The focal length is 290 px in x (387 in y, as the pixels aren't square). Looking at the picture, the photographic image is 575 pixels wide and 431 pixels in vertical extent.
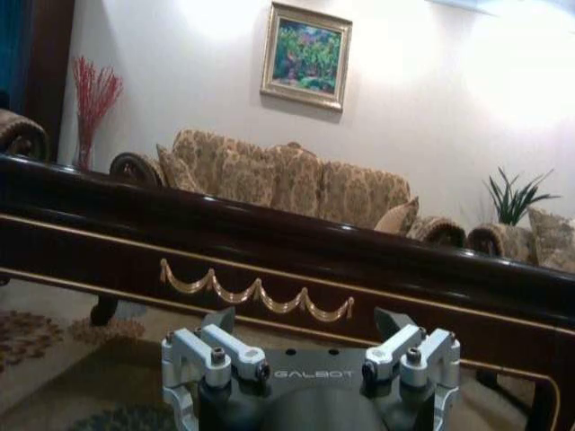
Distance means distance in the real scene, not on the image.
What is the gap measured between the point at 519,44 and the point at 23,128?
3.898 meters

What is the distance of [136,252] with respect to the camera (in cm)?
67.2

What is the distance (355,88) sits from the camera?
2759 millimetres

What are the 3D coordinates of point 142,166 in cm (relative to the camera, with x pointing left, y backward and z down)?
(93.0, -180.2, -25.7)

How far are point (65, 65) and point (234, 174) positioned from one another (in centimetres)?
185.6

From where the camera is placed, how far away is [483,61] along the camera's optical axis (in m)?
2.788

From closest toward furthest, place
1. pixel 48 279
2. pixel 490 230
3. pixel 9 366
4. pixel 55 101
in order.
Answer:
pixel 48 279 → pixel 9 366 → pixel 490 230 → pixel 55 101

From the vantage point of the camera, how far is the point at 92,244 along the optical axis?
0.670 metres

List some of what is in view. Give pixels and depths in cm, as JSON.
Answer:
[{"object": "framed painting", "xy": [305, 56], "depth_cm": 273.5}]

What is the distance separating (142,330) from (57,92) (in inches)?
88.94

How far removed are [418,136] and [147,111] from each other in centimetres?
257.3

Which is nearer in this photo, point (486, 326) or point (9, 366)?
point (486, 326)

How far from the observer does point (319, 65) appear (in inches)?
107.87

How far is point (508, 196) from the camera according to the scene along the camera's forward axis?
2.561 m

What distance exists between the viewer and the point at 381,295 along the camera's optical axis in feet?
2.219

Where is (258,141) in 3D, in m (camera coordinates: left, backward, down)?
(0.308, -2.734, -0.566)

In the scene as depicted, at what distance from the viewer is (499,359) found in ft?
2.220

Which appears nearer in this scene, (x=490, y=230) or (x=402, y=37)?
(x=490, y=230)
